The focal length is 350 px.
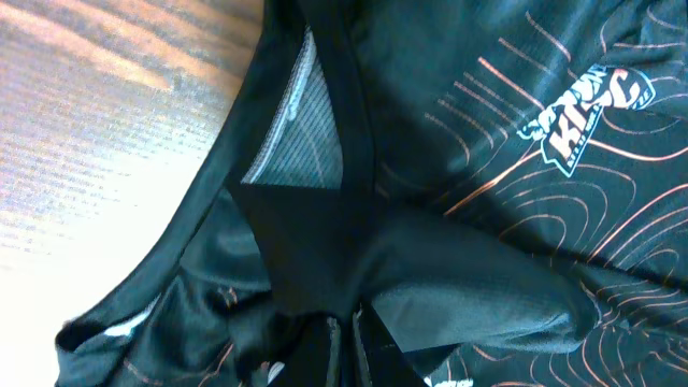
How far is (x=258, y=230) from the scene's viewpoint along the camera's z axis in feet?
0.446

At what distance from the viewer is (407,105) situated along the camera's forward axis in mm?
157

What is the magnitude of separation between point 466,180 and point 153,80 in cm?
14.9

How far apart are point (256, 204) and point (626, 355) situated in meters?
0.280

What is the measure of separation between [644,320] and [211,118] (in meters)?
0.301

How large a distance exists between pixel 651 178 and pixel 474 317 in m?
0.155

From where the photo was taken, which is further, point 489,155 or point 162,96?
point 489,155

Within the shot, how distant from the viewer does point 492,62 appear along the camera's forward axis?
156 millimetres

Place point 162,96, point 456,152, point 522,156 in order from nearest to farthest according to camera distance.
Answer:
point 162,96 < point 456,152 < point 522,156

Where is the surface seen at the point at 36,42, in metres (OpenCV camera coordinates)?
(-0.112, -0.055, 0.125)

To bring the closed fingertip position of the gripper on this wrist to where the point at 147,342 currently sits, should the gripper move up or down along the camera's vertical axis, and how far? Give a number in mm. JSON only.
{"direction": "down", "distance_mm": 29}

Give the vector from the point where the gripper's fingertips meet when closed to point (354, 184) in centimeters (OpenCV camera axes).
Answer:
(0.4, -3.8, 6.6)

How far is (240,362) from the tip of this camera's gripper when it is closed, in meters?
0.091

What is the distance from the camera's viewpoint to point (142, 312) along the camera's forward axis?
0.498 ft

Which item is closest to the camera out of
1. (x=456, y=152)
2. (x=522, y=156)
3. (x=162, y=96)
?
(x=162, y=96)

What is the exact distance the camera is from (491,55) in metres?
0.155

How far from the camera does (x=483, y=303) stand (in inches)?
5.86

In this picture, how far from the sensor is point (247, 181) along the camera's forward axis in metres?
0.150

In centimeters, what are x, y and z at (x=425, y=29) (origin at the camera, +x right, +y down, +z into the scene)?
(3.3, -7.0, 14.9)

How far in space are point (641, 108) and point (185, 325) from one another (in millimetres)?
259

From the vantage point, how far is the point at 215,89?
0.142m

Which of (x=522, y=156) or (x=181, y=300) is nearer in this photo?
(x=181, y=300)

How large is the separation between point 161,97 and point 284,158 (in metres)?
0.054

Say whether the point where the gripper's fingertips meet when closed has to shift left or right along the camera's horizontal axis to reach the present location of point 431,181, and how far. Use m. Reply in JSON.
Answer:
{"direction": "right", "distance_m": 0.042}

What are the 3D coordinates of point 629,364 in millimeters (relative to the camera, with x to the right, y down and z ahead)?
(204, 123, 250)

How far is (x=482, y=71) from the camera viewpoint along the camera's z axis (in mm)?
157
